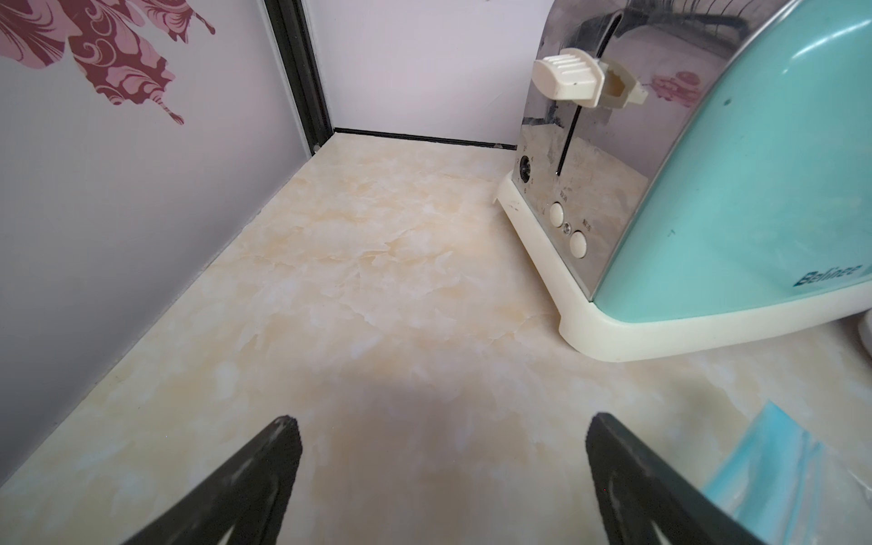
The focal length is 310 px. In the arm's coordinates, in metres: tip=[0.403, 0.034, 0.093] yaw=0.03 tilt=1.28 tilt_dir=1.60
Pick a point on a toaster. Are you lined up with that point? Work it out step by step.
Toaster: at (755, 188)
Going straight down, the gripper lands at: (438, 498)
Error right in the picture ≈ 0.122 m
Error up in the picture ≈ 0.069 m
Picture right, in the arm's axes = (cos(yaw), sin(yaw)) = (cos(0.03), sin(0.03)) = (1.000, 0.030)
Picture up, in the arm's axes = (-sin(yaw), cos(yaw)) = (-0.030, 1.000)
Move = error right × picture right + error up × picture up = 0.122 × (1.000, 0.030) + 0.069 × (-0.030, 1.000) = (0.120, 0.073) m
Goal = tip + move = (0.403, 0.034) + (0.120, 0.073) = (0.523, 0.107) m
Length of the move = √(0.120² + 0.073²) = 0.140 m
Lined up (within 0.02 m)? 0.140 ≥ 0.02, so no
